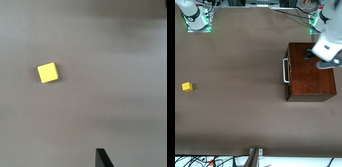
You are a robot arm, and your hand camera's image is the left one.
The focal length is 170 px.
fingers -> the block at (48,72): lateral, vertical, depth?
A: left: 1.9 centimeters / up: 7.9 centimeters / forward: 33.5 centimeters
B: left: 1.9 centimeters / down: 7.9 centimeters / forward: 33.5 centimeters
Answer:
A
